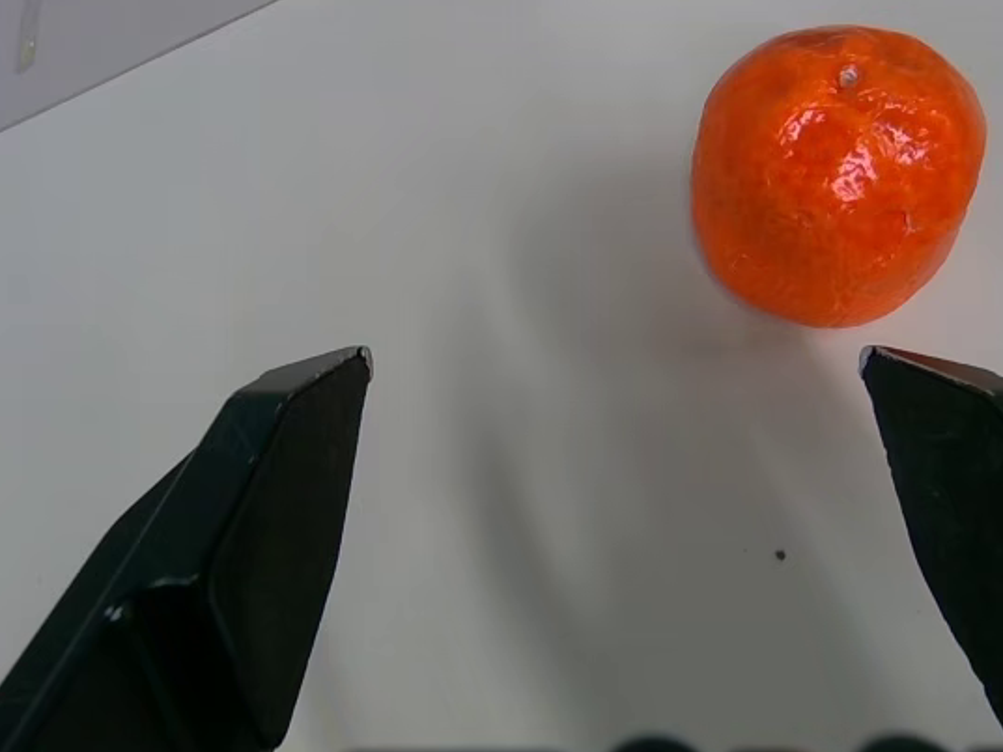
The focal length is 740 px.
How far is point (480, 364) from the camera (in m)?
0.215
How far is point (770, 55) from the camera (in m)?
0.163
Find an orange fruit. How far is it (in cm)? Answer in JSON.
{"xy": [843, 139], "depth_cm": 15.3}
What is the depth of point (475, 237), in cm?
23.3
